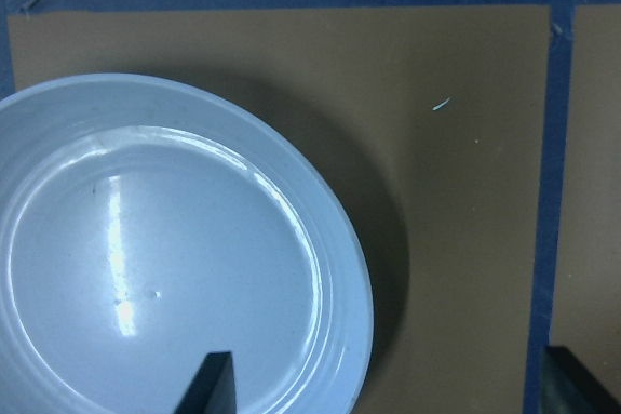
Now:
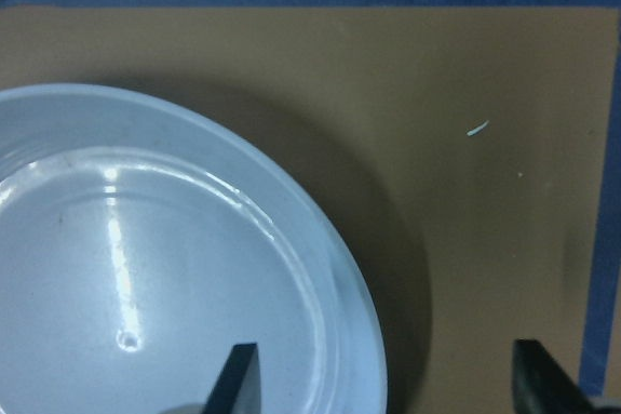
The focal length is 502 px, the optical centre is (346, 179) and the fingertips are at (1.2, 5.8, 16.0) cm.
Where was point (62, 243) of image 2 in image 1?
[95, 211]
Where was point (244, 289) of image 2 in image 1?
[252, 243]
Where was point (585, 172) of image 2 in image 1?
[529, 137]
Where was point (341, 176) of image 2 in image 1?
[332, 146]
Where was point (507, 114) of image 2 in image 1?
[464, 92]
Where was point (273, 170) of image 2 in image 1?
[276, 138]
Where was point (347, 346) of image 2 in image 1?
[339, 288]
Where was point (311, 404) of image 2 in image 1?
[310, 340]
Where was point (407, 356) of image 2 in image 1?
[390, 293]
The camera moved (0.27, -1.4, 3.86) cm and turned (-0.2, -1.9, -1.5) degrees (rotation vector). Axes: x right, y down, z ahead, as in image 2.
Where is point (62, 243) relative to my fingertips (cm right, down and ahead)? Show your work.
Same point in image 1: (95, 211)
Lens distortion: small
Without the rotation = (95, 211) rotated by (0.2, 1.9, 1.5) degrees = (115, 202)
Parallax in x = 115 - 62 = 53 px
Pixels from centre = 115 - 346 = -231 px
Depth = (focal length * move right - pixels from centre * move ahead) / parallax = (502 * 0.27 - (-231) * 3.86) / 53 = (135.54 - (-891.66)) / 53 = 1027.2 / 53 = 19.4 cm
Right of the camera = (x - centre x) * depth / focal length = (62 - 346) * 19.4 / 502 = -11.0 cm
Down from the camera = (y - centre y) * depth / focal length = (243 - 179) * 19.4 / 502 = 2.5 cm
From the fingertips = (right, down, depth) - fingertips = (-11.0, 2.5, 19.4) - (1.2, 5.8, 16.0) = (-12.2, -3.3, 3.4) cm
Between the fingers? no
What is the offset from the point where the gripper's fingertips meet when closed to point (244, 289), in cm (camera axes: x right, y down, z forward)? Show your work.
Same point in image 1: (252, 243)
Lens distortion: small
Without the rotation = (252, 243) rotated by (0.2, 1.9, 1.5) degrees = (268, 239)
Parallax in y = 239 - 289 = -50 px
Pixels from centre = 239 - 179 = 60 px
Depth = (focal length * move down - pixels from centre * move ahead) / parallax = (502 * (-1.4) - 60 * 3.86) / (-50) = (-702.8 - 231.6) / (-50) = -934.4 / (-50) = 18.7 cm
Right of the camera = (x - centre x) * depth / focal length = (244 - 346) * 18.7 / 502 = -3.8 cm
Down from the camera = (y - centre y) * depth / focal length = (289 - 179) * 18.7 / 502 = 4.1 cm
From the fingertips = (right, down, depth) - fingertips = (-3.8, 4.1, 18.7) - (1.2, 5.8, 16.0) = (-5.0, -1.7, 2.7) cm
Between the fingers? no
